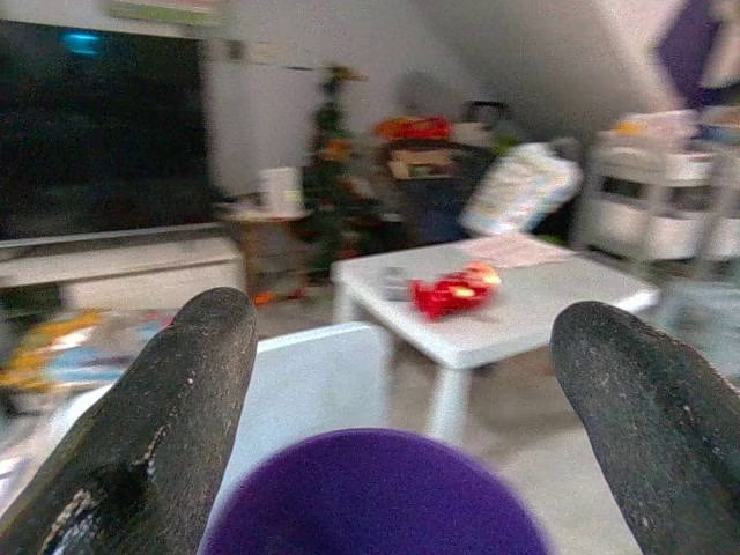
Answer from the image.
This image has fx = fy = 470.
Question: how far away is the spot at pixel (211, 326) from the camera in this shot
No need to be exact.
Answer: It's 8 centimetres away.

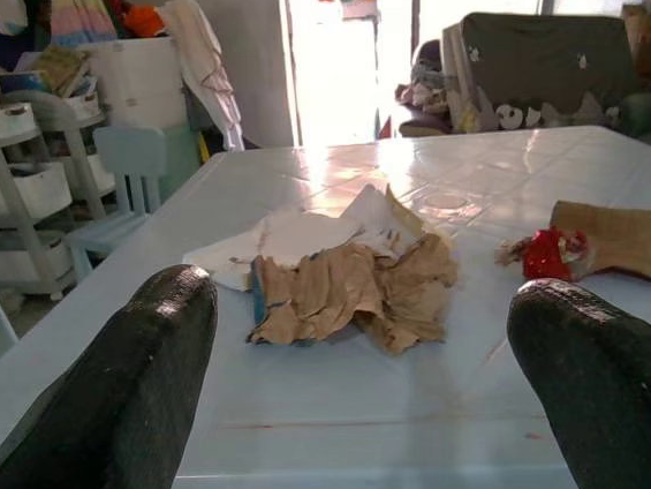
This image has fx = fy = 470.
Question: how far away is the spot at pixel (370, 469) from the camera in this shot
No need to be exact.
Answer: It's 23 centimetres away.

